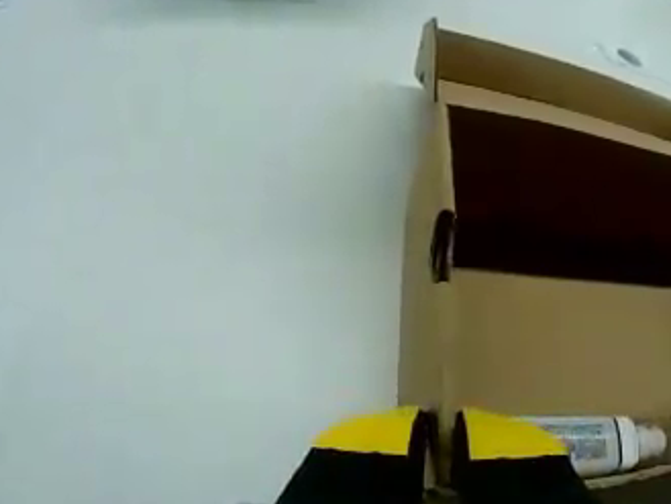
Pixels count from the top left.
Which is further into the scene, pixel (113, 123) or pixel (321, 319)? Pixel (113, 123).
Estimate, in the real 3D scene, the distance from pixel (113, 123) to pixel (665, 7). Around 106.0 centimeters.
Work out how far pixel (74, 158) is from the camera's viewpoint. Around 27.3 centimeters.
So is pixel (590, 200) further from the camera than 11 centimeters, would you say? Yes.
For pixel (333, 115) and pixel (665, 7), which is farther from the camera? Pixel (665, 7).
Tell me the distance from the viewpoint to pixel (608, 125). Around 29.4 centimeters.
